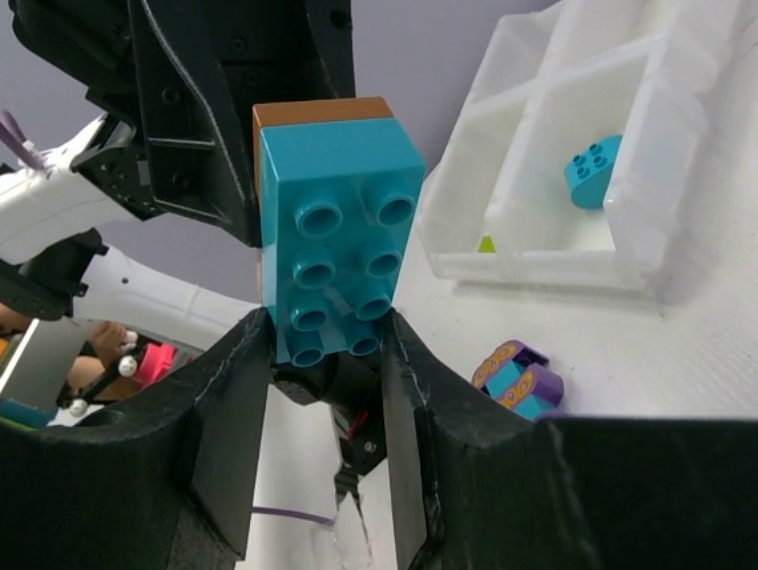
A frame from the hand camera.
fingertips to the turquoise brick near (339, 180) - 5.7 cm.
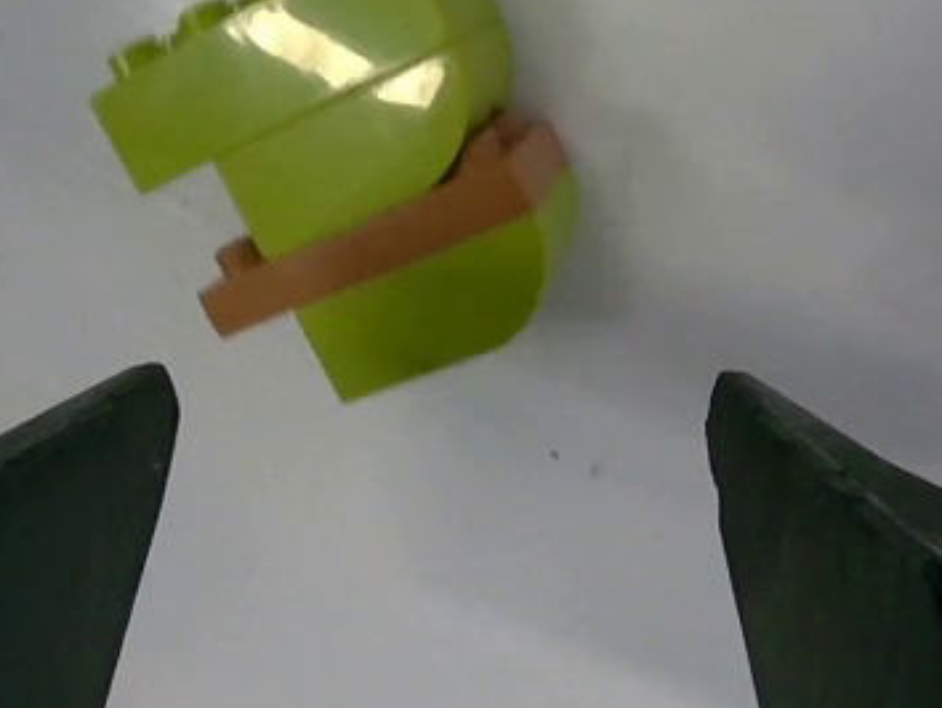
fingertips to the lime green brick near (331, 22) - 5.8 cm.
